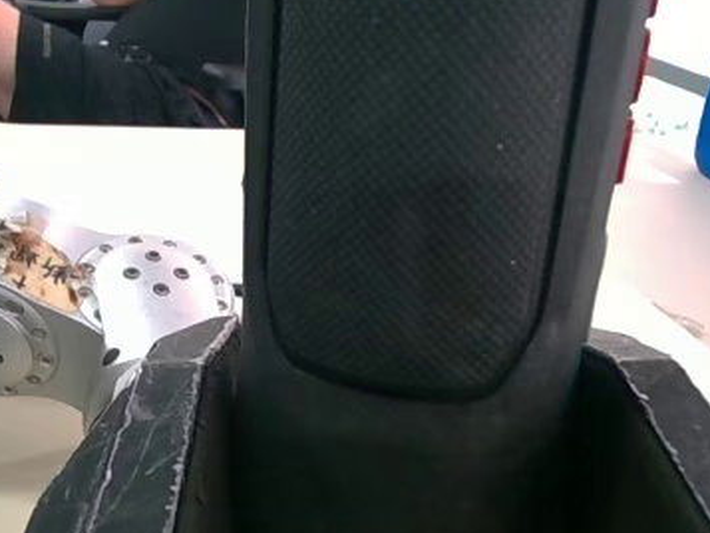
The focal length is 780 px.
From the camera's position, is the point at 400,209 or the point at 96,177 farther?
the point at 96,177

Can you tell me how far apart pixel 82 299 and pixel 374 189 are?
0.21 metres

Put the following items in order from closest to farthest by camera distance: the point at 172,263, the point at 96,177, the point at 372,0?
the point at 372,0
the point at 172,263
the point at 96,177

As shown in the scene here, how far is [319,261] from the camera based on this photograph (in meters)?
0.07

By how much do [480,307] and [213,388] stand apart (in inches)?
1.05

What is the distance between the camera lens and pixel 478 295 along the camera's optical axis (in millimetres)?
65

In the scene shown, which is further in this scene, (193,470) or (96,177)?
(96,177)

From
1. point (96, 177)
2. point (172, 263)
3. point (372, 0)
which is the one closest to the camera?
point (372, 0)

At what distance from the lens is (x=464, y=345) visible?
0.216 ft

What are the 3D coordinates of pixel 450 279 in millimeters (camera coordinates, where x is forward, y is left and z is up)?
(64, -8, -1)

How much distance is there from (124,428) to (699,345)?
0.42m

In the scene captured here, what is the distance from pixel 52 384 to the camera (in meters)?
0.25

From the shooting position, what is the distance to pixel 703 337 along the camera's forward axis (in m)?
0.45

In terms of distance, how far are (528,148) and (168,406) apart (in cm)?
3.8

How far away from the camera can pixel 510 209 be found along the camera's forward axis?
62 millimetres

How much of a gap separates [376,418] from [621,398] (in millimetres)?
23

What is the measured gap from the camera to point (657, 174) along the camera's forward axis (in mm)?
730

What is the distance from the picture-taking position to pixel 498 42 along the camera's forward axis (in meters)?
0.06

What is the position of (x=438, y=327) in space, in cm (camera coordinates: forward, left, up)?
(6.5, -0.7, -0.5)

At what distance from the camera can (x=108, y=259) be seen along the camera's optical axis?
10.33 inches

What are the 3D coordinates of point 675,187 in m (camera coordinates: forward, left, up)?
(0.699, -0.283, 0.070)

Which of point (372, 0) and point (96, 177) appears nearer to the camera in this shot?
point (372, 0)
